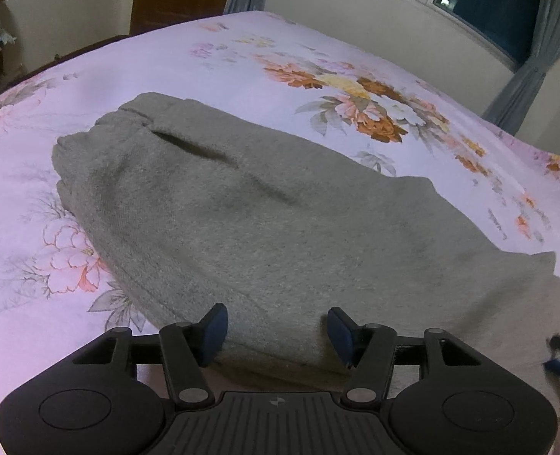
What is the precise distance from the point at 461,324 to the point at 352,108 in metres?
0.360

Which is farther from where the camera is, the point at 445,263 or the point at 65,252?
the point at 445,263

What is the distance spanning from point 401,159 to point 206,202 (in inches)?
11.38

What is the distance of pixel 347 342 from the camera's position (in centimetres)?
10.6

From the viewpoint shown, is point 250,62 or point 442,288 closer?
point 442,288

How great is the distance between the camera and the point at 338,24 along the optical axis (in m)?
1.451

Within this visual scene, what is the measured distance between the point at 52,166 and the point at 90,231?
120 millimetres

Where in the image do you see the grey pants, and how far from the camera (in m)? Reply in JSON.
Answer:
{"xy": [239, 217], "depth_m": 0.200}

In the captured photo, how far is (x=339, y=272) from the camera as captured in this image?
0.652ft

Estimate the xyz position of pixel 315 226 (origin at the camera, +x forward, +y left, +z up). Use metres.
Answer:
(0.217, -0.027, 0.001)

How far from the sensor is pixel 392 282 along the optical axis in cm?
20.8

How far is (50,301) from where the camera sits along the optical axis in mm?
128

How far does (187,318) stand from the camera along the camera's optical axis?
141 millimetres

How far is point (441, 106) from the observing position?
28.79 inches

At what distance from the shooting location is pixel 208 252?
0.178 metres

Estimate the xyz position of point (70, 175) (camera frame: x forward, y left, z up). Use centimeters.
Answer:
(14.1, 13.0, 3.4)

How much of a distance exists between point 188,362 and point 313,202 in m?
0.176

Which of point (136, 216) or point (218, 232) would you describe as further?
point (218, 232)
